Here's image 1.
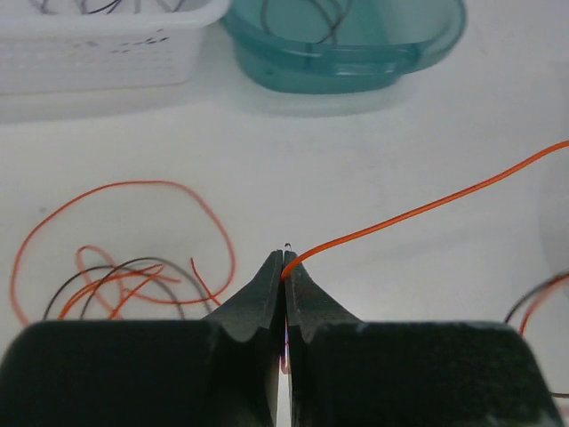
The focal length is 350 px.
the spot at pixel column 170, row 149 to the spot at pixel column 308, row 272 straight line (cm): 17
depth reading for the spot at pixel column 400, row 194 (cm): 35
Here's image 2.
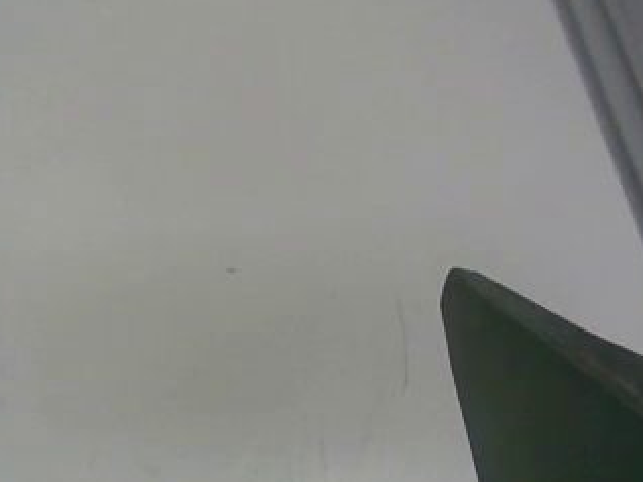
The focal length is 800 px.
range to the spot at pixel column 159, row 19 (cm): 51
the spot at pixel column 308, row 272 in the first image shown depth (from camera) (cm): 30
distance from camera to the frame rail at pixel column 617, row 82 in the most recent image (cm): 51
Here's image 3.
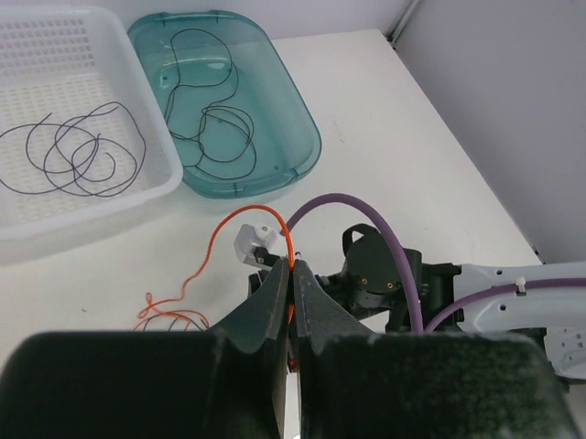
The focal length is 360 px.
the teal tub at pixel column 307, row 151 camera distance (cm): 60
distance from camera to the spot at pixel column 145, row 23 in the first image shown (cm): 24
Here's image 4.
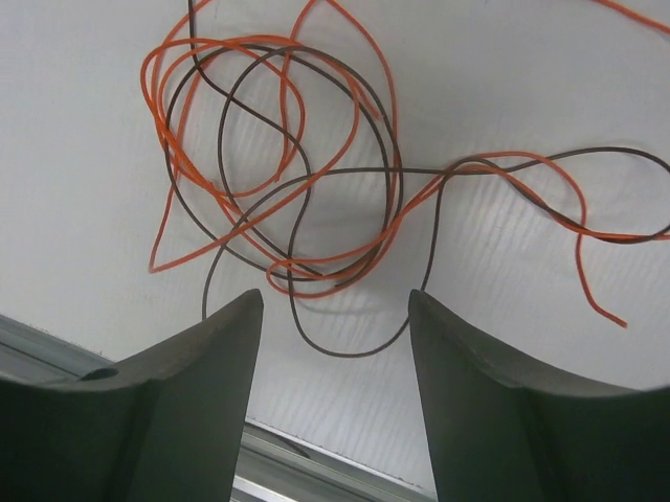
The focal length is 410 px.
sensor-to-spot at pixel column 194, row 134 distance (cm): 20
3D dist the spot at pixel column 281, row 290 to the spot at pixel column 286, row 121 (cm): 8
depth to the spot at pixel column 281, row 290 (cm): 21
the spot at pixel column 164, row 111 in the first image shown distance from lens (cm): 34
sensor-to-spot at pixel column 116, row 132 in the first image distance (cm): 32
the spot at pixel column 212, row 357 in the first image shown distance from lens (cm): 3
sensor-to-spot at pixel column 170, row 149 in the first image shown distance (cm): 32
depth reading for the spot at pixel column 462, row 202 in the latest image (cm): 18
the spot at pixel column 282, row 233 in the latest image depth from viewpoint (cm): 20
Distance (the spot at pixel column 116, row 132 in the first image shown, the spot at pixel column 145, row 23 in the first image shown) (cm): 11
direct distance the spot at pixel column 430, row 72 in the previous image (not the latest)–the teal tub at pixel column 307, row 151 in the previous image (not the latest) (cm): 52
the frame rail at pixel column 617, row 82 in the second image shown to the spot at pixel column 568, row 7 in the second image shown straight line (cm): 7
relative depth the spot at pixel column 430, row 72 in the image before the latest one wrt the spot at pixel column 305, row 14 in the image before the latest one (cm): 14
